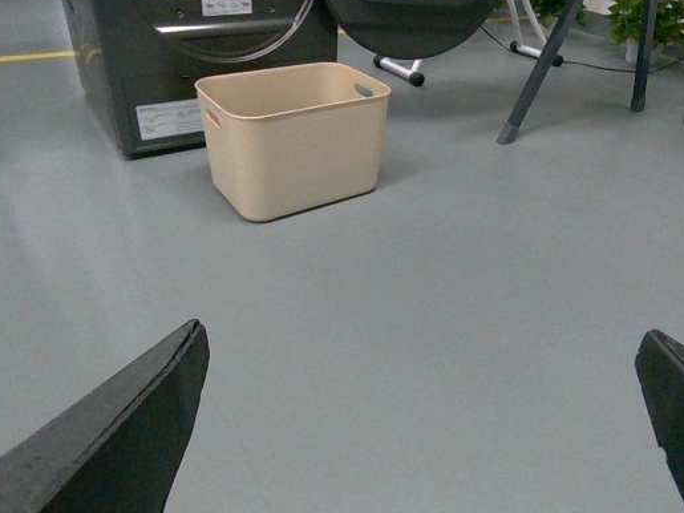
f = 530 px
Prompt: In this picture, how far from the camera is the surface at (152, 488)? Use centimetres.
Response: 8.5

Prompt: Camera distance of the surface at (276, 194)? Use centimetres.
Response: 111.9

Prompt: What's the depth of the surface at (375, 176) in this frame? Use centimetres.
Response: 123.5

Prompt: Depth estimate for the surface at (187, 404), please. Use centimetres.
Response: 9.5

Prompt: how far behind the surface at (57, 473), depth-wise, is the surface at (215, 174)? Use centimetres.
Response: 113.1

